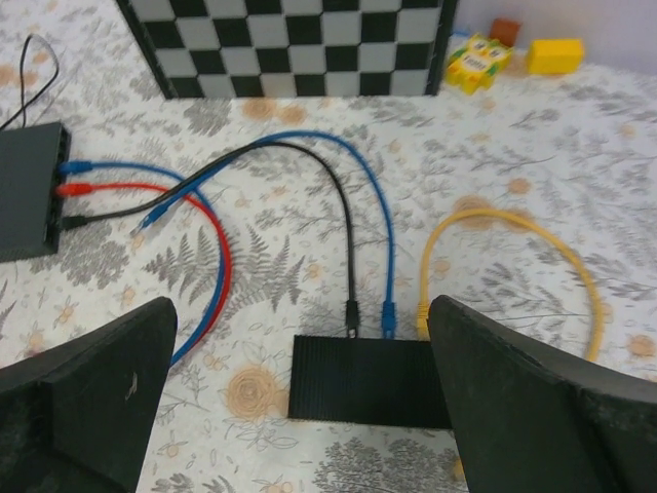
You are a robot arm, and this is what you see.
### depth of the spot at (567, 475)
About 7.3 cm

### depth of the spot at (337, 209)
About 44.4 cm

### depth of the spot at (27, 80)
About 54.9 cm

